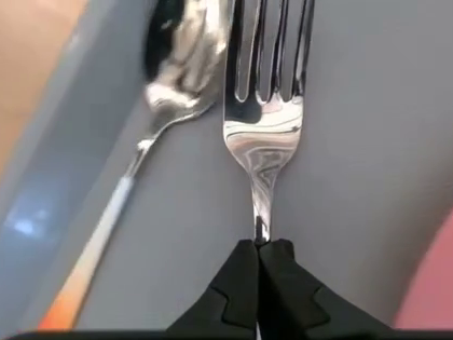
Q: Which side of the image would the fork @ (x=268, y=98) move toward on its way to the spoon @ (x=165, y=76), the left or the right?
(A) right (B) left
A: (B)
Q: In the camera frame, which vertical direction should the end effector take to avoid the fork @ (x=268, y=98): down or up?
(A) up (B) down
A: (B)
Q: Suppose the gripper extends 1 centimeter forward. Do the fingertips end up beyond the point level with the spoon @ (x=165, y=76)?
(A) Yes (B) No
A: (B)
